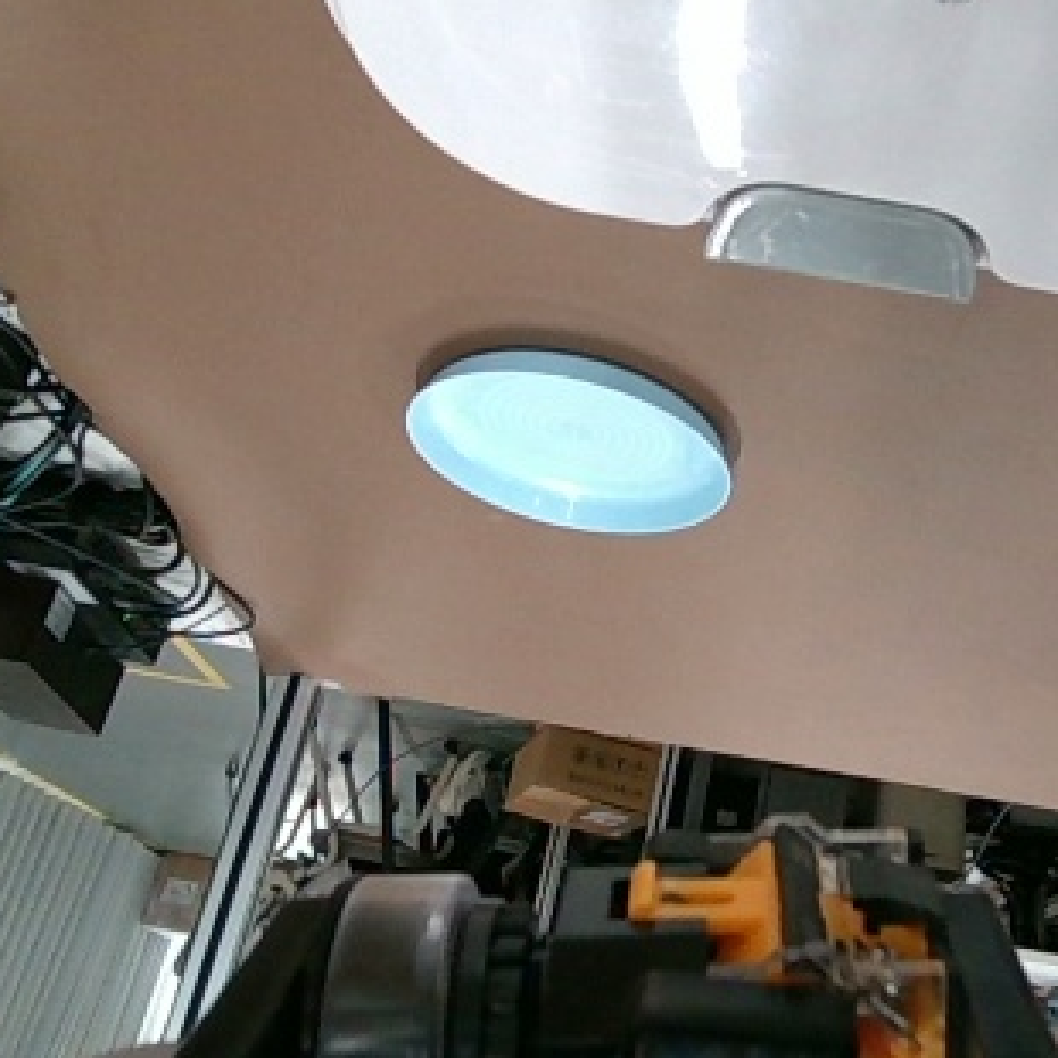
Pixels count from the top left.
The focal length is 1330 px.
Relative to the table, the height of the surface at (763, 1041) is 33.3 centimeters.
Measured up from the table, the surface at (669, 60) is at 14.9 centimeters.
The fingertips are 32.2 centimeters off the table.
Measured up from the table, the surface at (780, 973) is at 32.6 centimeters.
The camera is 34.2 centimeters above the table.
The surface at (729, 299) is 0.0 centimeters above the table.
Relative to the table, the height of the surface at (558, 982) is 33.0 centimeters.
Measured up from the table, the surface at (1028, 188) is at 14.9 centimeters.
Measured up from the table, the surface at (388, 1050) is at 33.9 centimeters.
